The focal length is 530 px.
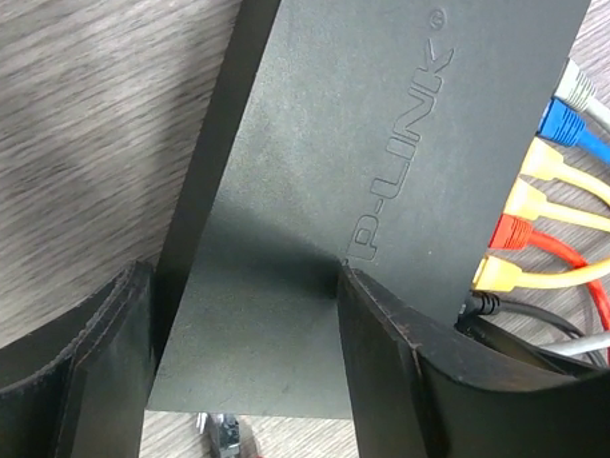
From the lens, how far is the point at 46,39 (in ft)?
0.38

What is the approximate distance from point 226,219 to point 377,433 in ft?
0.19

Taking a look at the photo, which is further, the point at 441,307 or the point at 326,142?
the point at 441,307

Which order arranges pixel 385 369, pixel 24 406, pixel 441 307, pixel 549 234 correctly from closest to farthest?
pixel 24 406, pixel 385 369, pixel 441 307, pixel 549 234

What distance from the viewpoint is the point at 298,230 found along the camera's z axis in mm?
138

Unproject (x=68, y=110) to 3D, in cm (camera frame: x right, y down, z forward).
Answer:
(-5.8, -2.9, 12.4)

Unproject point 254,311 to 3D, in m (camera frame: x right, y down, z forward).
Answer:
(-0.014, 0.022, 0.141)

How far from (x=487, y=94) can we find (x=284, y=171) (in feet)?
0.22

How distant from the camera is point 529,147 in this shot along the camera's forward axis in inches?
6.68

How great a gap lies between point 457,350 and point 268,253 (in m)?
0.06

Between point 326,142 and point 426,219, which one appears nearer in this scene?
point 326,142

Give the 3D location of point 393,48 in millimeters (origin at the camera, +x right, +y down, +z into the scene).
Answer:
(22, -46, 135)

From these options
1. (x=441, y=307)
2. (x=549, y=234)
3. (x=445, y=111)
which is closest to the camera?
(x=445, y=111)

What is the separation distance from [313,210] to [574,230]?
0.488 ft

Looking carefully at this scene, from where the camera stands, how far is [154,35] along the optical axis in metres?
0.13

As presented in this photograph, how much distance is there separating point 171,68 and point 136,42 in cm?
1.1

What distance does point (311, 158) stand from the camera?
0.13 m

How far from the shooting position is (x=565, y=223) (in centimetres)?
23.0

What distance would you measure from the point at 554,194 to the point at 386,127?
0.368 ft

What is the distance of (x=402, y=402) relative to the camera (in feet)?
0.29

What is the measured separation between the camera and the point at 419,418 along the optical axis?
0.08 meters

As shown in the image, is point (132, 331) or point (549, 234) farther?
point (549, 234)

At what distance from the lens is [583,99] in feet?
0.63
